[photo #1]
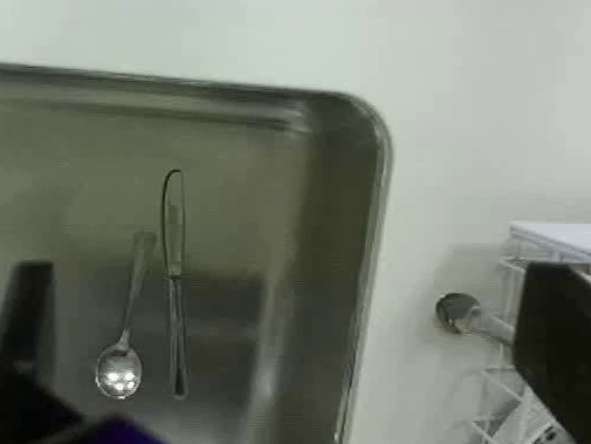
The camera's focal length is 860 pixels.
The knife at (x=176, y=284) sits seventy-eight centimetres from the camera.
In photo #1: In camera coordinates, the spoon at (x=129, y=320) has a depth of seventy-eight centimetres.
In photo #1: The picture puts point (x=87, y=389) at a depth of seventy-eight centimetres.
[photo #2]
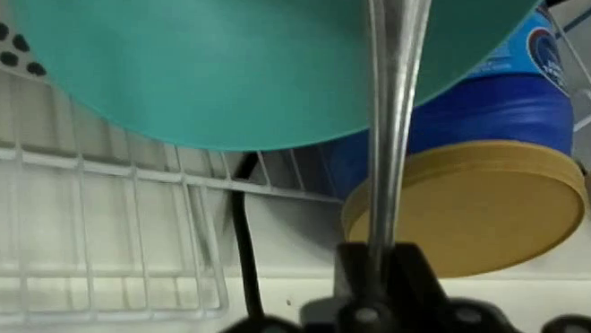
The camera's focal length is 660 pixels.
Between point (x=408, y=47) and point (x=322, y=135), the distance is fourteen centimetres.
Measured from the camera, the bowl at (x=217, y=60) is twenty-eight centimetres away.
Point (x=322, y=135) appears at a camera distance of twenty-nine centimetres.
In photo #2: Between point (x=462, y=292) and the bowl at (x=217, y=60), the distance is thirty-six centimetres.
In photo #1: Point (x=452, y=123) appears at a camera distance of sixty-nine centimetres.
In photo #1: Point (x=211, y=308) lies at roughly eighty centimetres from the camera.
